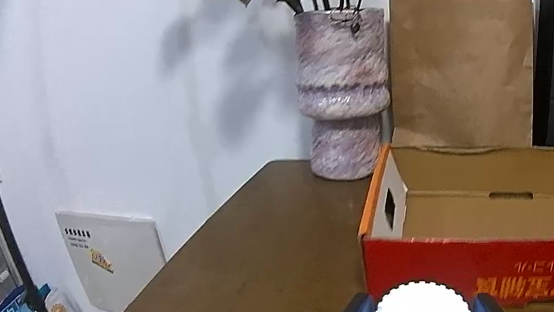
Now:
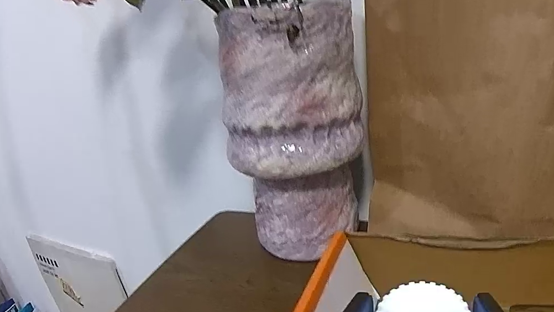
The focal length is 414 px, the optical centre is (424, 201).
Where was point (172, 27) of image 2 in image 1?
[236, 25]
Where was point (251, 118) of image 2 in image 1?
[324, 79]
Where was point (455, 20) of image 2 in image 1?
[448, 23]
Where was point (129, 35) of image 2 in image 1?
[194, 30]
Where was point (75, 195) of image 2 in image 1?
[121, 164]
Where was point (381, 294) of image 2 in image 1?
[409, 188]
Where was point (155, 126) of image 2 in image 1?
[214, 99]
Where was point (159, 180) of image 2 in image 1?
[213, 143]
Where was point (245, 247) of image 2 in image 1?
[302, 176]
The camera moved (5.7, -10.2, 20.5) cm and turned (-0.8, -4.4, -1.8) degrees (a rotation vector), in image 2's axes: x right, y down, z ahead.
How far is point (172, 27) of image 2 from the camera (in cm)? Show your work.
In image 1: (236, 25)
Lens distortion: too large to triangulate
Depth by eye ≈ 42.7 cm
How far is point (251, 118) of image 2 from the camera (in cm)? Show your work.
In image 1: (324, 79)
Lens distortion: too large to triangulate
Depth by eye ≈ 31.6 cm
